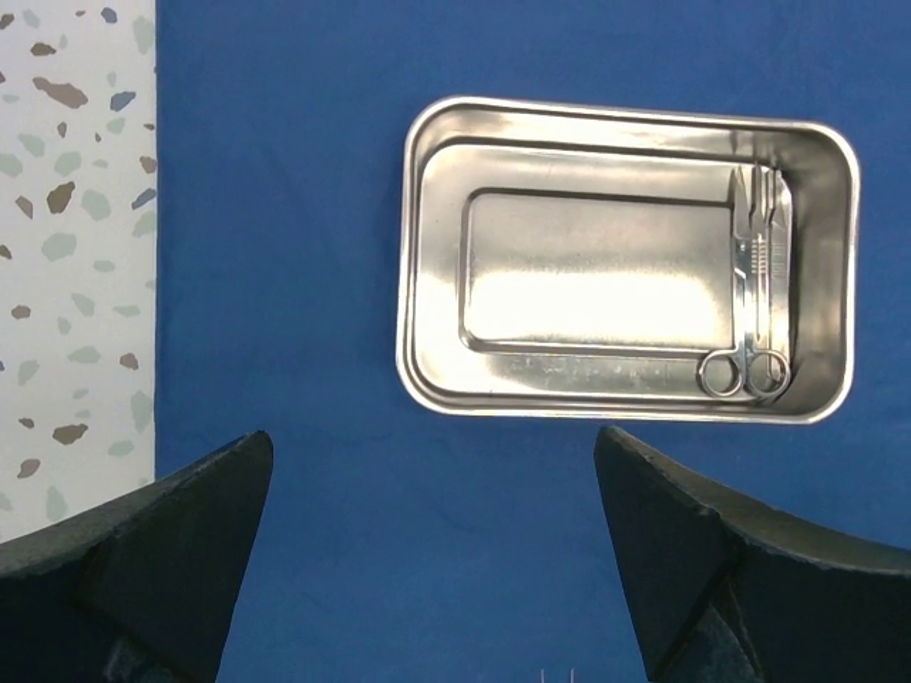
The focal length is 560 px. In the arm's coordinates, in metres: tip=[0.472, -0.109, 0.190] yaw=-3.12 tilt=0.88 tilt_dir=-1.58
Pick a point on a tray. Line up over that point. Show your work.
Tray: at (584, 281)
Where the gripper would land: (434, 405)
Error right in the picture ≈ 0.087 m
Error up in the picture ≈ 0.069 m
Picture right, in the arm's axes = (cos(yaw), sin(yaw)) = (cos(-3.12), sin(-3.12)) = (-1.000, -0.022)
Picture up, in the arm's axes = (-sin(yaw), cos(yaw)) = (0.022, -1.000)
Move = error right × picture right + error up × picture up = 0.087 × (-1.000, -0.022) + 0.069 × (0.022, -1.000) = (-0.085, -0.071) m
Goal = tip + move = (0.472, -0.109) + (-0.085, -0.071) = (0.387, -0.180) m
Distance to move = √((-0.085)² + (-0.071)²) = 0.111 m
Lined up already (within 0.02 m)? 0.111 ≥ 0.02, so no
